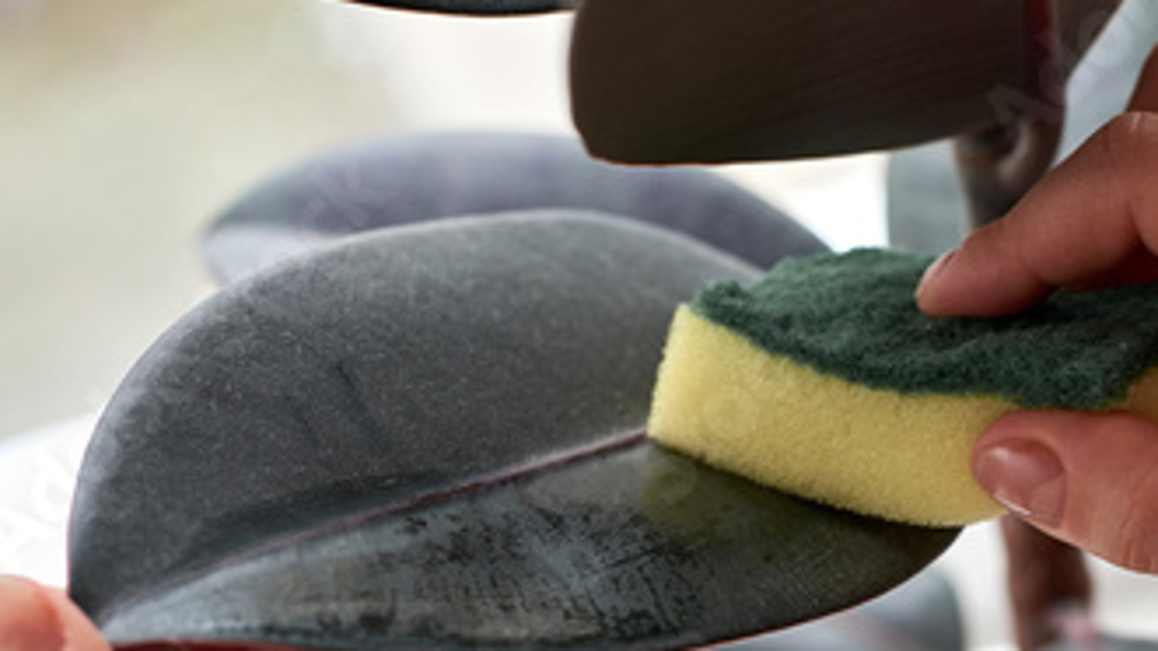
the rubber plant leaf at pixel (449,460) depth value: 36.2 cm
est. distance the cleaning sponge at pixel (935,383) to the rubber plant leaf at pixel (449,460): 7.2 cm
